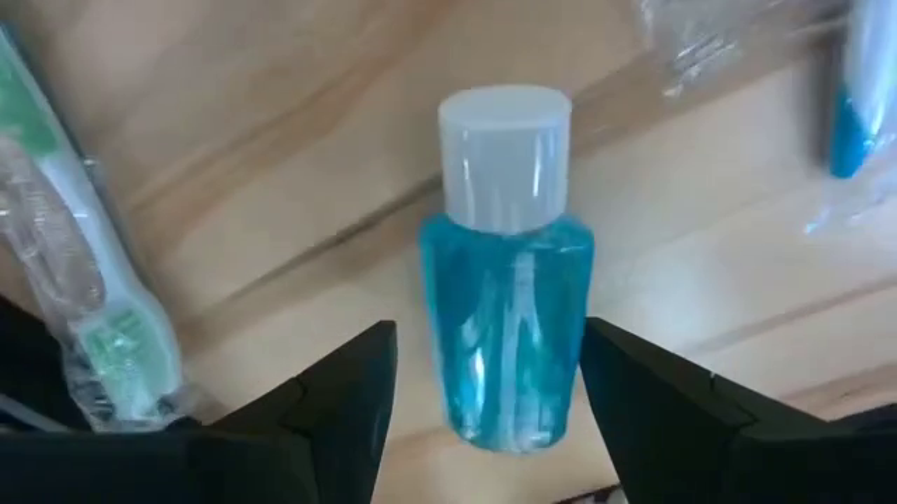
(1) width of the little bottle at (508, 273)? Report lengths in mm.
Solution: 35 mm
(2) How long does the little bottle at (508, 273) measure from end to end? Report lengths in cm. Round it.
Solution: 8 cm
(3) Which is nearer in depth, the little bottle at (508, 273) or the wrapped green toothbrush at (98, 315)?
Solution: the little bottle
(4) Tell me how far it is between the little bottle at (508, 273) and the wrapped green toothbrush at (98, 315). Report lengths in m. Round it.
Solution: 0.10 m
